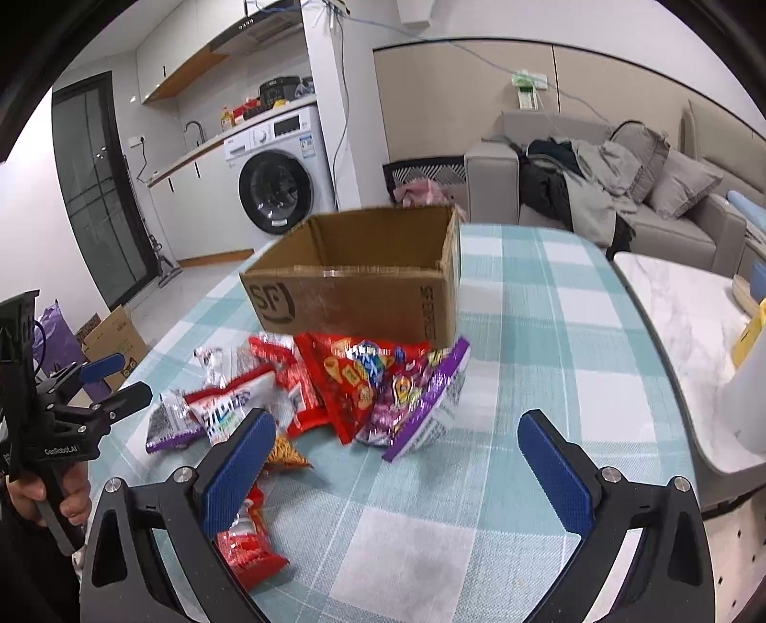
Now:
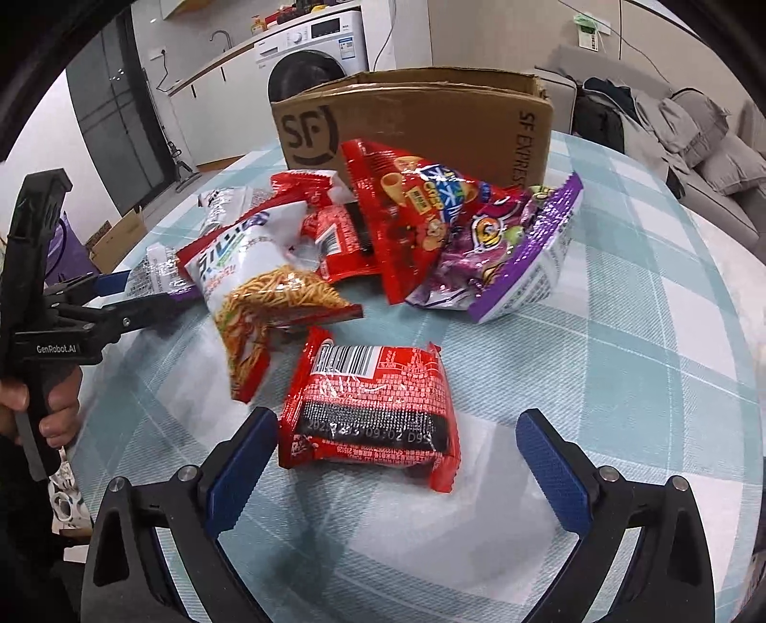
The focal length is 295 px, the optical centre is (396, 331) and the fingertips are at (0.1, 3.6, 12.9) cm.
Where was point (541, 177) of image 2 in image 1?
[446, 330]
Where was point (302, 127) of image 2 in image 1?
[266, 295]
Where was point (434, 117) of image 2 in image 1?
[359, 296]
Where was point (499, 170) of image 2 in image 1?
[414, 329]
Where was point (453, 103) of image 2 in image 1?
[372, 285]
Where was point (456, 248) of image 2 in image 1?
[384, 401]
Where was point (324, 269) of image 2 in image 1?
[296, 420]
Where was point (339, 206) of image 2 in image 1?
[302, 367]
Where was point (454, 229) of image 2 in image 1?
[380, 388]
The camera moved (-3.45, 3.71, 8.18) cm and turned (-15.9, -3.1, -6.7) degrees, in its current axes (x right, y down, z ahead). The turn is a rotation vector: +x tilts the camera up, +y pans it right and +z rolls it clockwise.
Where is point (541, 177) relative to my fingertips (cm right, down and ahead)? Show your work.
Match in image 1: (446, 330)
Lens distortion: too large to triangulate
Estimated depth ≈ 15.7 cm
Right of the camera ≈ 9.5 cm
Down from the camera ≈ -10.1 cm
Offset = (right, down, depth) − fingertips = (9.5, -10.1, 15.7) − (0.1, 3.6, 12.9) = (9.4, -13.7, 2.8) cm
If I closed now, would that point be between the fingertips? no
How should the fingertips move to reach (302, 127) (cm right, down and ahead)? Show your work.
Match in image 1: (266, 295)
Lens distortion: too large to triangulate
Estimated depth ≈ 18.9 cm
Right of the camera ≈ -7.6 cm
Down from the camera ≈ -16.7 cm
Offset = (right, down, depth) − fingertips = (-7.6, -16.7, 18.9) − (0.1, 3.6, 12.9) = (-7.7, -20.3, 6.0) cm
If I closed now, would that point be between the fingertips? no
